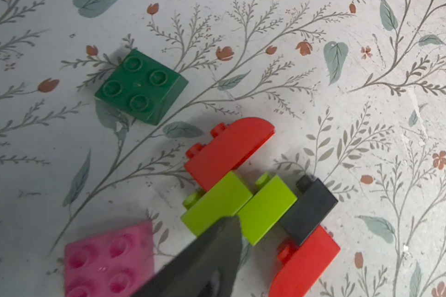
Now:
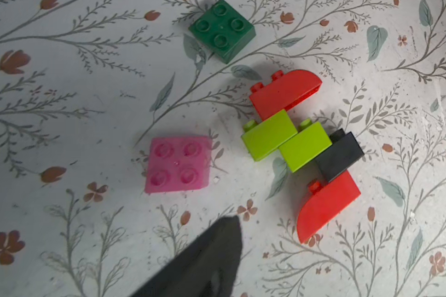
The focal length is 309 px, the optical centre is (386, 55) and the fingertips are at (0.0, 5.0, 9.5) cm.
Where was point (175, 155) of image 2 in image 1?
[100, 259]
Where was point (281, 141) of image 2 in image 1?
[235, 209]
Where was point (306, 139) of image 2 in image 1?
[265, 201]
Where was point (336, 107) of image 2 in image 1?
[300, 147]
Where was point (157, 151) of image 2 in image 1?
[74, 260]
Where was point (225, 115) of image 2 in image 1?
[164, 187]
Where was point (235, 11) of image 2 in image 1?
[154, 60]
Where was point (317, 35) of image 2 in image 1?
[265, 67]
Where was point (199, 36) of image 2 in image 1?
[111, 102]
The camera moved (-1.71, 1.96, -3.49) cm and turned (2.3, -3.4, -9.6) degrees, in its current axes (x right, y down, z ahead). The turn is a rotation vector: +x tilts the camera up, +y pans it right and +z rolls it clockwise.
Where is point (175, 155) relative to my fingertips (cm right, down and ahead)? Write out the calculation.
In image 1: (100, 259)
Lens distortion: small
With the camera's turn undone = (100, 259) rotated by (-2.3, 3.4, 9.6) degrees = (97, 217)
Disparity in x = 97 - 175 = -78 px
Pixels from centre = 97 - 386 = -289 px
Depth = (focal length * move right - pixels from centre * move ahead) / disparity = (309 * (-1.71) - (-289) * (-3.49)) / (-78) = (-528.39 - 1008.61) / (-78) = -1537 / (-78) = 19.7 cm
Right of the camera ≈ -13.5 cm
Down from the camera ≈ 6.0 cm
From the fingertips = (right, down, depth) - fingertips = (-13.5, 6.0, 19.7) - (0.0, 5.0, 9.5) = (-13.5, 1.0, 10.2) cm
Would the fingertips close on that exact spot? no
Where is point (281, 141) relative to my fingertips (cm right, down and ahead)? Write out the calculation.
In image 1: (235, 209)
Lens distortion: small
With the camera's turn undone = (235, 209) rotated by (-2.3, 3.4, 9.6) degrees = (230, 194)
Disparity in y = 194 - 141 = 53 px
Pixels from centre = 194 - 55 = 139 px
Depth = (focal length * move down - pixels from centre * move ahead) / disparity = (309 * 1.96 - 139 * (-3.49)) / 53 = (605.64 - (-485.11)) / 53 = 1090.75 / 53 = 20.6 cm
Right of the camera ≈ -7.0 cm
Down from the camera ≈ 5.4 cm
From the fingertips = (right, down, depth) - fingertips = (-7.0, 5.4, 20.6) - (0.0, 5.0, 9.5) = (-7.0, 0.4, 11.1) cm
Would the fingertips close on that exact spot? no
